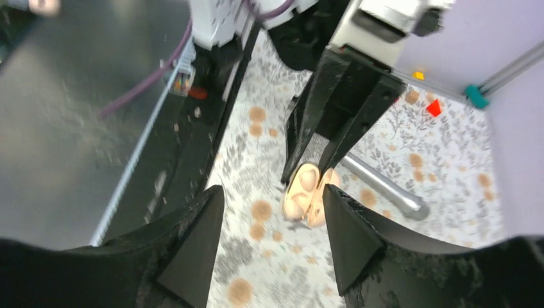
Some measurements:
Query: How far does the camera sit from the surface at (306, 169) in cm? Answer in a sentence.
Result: The image puts the surface at (306, 169) at a depth of 24.4 cm.
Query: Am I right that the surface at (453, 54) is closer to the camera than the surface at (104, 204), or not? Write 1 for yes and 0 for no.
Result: 0
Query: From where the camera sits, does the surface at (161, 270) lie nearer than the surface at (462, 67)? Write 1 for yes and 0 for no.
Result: 1
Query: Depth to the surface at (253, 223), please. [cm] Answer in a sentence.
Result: From the lens, the surface at (253, 223) is about 52.2 cm away.
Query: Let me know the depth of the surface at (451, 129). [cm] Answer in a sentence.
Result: Measured from the camera, the surface at (451, 129) is 75.4 cm away.
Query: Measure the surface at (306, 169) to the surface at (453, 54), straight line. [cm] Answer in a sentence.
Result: distance from the surface at (306, 169) to the surface at (453, 54) is roughly 77.9 cm
